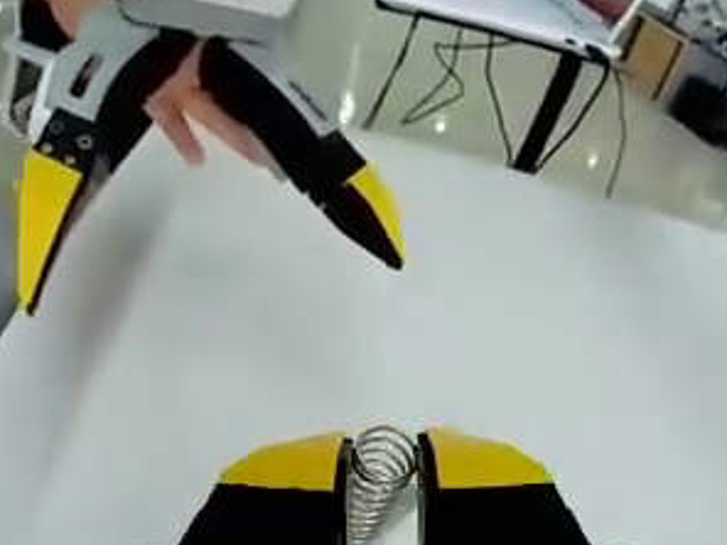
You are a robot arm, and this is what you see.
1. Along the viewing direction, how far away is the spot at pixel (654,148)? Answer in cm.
Estimated at 333.4 centimetres.
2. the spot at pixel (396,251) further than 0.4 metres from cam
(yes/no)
No
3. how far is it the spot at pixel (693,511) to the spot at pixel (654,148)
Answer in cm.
378.6 centimetres or so.
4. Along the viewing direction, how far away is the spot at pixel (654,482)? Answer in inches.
Somewhere near 10.5 inches.
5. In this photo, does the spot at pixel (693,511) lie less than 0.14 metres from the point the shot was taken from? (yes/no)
No
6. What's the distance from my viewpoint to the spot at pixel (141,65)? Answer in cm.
19.3 centimetres from the camera.
